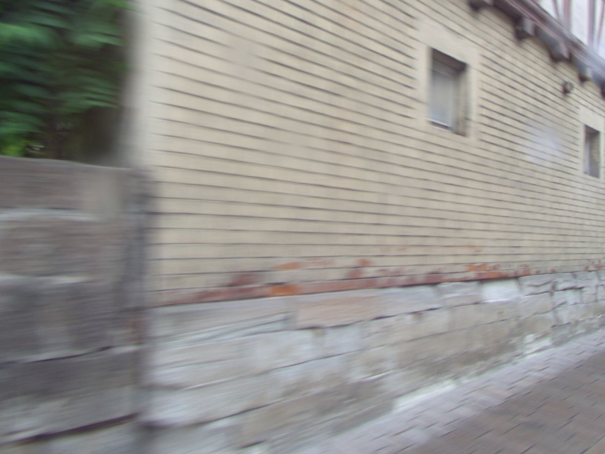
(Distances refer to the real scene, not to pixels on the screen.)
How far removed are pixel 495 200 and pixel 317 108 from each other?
7.83 feet

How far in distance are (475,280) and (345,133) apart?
2.09 metres

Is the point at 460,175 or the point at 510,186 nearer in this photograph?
the point at 460,175

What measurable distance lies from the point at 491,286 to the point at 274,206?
275 centimetres

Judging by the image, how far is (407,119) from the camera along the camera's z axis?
3849 millimetres

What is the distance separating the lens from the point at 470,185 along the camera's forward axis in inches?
176

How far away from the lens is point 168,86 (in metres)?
2.62

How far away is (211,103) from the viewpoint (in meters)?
2.77

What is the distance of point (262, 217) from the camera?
2997 mm

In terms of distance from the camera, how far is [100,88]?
125 inches

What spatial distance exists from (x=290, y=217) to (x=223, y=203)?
1.57ft

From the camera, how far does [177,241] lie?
2639 mm

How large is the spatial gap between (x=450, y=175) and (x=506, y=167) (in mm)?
1045

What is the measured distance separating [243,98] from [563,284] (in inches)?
188

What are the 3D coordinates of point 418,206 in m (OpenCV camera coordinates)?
(0.95, -0.16, 3.95)

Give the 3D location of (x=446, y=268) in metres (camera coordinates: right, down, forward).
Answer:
(1.27, 0.35, 4.23)

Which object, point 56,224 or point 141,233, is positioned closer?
point 56,224

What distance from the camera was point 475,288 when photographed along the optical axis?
4443mm

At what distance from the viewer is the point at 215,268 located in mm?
2786

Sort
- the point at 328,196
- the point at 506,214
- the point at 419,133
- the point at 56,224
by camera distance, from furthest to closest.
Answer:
1. the point at 506,214
2. the point at 419,133
3. the point at 328,196
4. the point at 56,224

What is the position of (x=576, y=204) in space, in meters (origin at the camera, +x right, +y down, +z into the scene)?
(3.57, -0.29, 6.06)

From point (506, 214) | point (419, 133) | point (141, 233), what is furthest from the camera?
point (506, 214)

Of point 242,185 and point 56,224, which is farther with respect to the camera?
point 242,185
